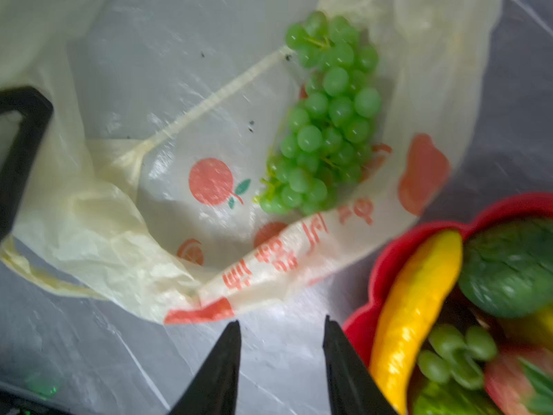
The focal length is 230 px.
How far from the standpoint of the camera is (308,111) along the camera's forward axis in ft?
0.59

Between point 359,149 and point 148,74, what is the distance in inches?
9.05

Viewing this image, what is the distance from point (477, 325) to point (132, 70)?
377 mm

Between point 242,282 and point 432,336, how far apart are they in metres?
0.14

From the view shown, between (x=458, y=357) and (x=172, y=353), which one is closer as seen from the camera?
(x=458, y=357)

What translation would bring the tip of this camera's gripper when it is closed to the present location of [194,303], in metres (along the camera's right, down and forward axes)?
(-0.065, 0.023, 0.093)

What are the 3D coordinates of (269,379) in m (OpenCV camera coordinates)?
(-0.007, 0.168, 0.248)

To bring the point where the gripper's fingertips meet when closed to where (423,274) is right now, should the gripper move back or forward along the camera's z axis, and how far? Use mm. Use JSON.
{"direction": "forward", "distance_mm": 63}

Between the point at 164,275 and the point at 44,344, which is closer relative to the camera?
the point at 164,275

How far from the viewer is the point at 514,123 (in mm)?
195

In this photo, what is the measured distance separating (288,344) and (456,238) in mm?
177

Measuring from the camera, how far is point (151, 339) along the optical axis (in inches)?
10.57

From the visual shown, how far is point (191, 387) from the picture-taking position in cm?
6.3

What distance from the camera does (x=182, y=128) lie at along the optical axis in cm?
24.4

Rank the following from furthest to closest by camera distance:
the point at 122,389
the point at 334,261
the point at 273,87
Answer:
1. the point at 122,389
2. the point at 273,87
3. the point at 334,261

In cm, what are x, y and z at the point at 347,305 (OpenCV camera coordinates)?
(6.9, 8.9, 22.9)

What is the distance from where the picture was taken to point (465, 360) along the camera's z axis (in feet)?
0.52

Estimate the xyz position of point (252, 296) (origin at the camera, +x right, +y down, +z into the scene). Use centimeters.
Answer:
(-1.8, 6.5, 18.4)

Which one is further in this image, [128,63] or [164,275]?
[128,63]

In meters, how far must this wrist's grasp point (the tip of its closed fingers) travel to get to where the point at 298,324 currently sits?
0.16

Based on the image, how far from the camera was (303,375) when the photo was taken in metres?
0.24

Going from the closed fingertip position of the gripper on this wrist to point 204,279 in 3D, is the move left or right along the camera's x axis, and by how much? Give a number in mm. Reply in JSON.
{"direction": "left", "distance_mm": 59}

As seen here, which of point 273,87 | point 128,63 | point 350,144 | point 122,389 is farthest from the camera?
point 122,389

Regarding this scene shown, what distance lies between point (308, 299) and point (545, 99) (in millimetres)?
264

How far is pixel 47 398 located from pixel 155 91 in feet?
1.21

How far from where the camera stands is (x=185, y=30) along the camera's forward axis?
23.7cm

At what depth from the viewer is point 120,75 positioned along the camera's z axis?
0.25 metres
